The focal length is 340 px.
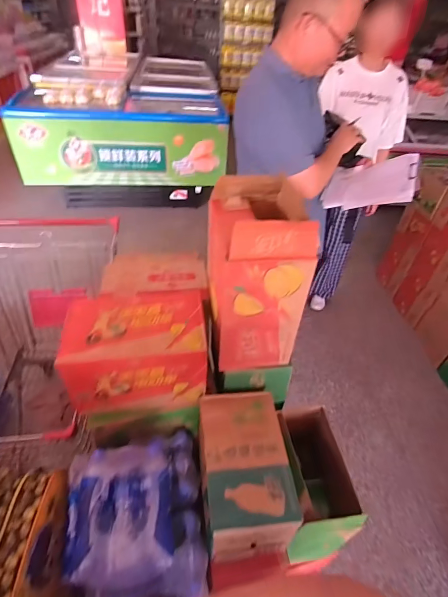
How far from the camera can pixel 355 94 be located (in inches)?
64.63

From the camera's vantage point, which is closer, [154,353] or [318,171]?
[154,353]

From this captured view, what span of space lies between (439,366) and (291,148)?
1.857 metres

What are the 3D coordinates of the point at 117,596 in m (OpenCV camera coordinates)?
(-0.209, 0.587, 0.663)

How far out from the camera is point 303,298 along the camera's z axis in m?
0.764

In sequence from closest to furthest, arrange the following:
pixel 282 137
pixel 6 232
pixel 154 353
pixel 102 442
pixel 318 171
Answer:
pixel 154 353 → pixel 102 442 → pixel 282 137 → pixel 318 171 → pixel 6 232

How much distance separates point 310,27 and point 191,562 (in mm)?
1418

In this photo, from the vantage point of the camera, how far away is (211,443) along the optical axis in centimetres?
79.1

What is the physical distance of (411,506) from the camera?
1532 mm

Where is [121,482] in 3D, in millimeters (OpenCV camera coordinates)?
(-224, 404, 740)

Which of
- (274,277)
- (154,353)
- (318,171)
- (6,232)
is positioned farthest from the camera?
(6,232)

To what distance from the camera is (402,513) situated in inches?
59.39

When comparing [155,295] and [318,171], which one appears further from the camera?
[318,171]

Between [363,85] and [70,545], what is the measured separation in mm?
2045

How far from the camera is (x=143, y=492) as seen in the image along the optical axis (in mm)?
723

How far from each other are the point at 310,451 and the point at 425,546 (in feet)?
2.797

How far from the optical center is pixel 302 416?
3.596 ft

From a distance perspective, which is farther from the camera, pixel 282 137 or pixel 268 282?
pixel 282 137

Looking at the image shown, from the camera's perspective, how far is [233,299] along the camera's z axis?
72.3 centimetres

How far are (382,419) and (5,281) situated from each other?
2.041m

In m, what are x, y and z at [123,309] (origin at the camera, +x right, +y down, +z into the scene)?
(-0.255, 0.029, 0.854)

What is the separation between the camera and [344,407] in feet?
6.328

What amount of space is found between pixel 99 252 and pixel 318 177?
2.834ft
